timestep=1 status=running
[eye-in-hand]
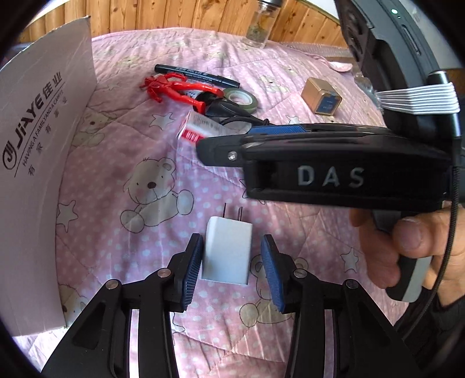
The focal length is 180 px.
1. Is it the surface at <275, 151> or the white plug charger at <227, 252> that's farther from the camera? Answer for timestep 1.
The white plug charger at <227, 252>
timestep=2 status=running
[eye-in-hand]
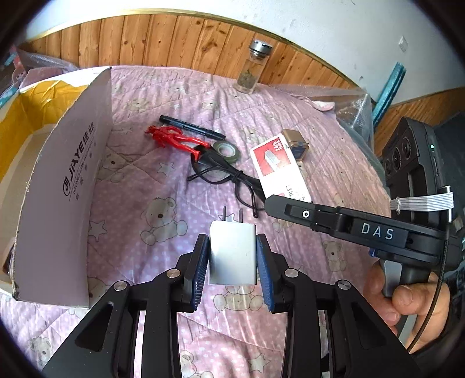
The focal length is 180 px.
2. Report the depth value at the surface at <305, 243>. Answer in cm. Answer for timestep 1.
About 14.3cm
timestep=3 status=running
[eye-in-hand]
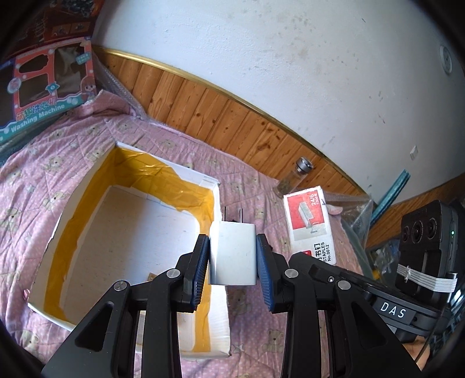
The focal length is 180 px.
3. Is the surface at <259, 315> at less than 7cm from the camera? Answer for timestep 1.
No
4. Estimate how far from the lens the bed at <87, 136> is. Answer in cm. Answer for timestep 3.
About 38.5cm
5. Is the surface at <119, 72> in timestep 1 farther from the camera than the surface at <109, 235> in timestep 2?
Yes
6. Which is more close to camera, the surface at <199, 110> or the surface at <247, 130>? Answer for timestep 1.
The surface at <199, 110>
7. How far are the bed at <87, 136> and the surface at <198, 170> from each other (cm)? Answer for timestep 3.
About 37.4cm
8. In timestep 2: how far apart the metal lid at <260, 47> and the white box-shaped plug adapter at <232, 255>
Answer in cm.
About 55.0cm
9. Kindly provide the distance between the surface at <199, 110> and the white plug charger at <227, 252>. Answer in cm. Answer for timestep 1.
About 13.0cm
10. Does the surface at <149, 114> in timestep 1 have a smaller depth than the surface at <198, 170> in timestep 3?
Yes
